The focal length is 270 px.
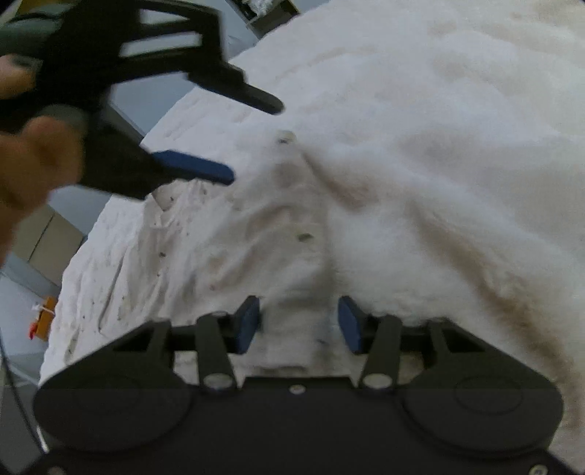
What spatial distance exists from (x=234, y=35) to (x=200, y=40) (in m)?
2.221

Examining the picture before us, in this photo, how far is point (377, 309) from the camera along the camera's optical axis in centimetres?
12.1

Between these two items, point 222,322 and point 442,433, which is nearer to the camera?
point 442,433

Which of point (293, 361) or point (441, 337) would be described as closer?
point (441, 337)

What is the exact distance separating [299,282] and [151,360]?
0.096 m

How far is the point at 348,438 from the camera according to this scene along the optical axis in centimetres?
4.1

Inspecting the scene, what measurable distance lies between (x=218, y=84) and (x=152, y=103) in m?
2.607

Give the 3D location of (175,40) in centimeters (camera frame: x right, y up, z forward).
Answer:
(-103.3, 175.1, 159.4)

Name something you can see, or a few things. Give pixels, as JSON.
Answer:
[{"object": "shirt", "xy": [219, 249]}]

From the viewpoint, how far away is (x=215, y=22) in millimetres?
110

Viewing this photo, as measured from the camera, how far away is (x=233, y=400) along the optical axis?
5.1 cm

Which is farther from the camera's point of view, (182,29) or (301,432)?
(182,29)

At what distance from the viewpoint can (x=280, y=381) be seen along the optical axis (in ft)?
0.197

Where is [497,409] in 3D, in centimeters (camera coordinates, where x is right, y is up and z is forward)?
(4.3, -3.5, 4.0)

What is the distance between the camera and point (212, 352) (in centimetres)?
7.1

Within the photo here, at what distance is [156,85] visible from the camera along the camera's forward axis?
188.7 cm

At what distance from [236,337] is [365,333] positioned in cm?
4.6

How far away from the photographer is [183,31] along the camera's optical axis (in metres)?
0.107
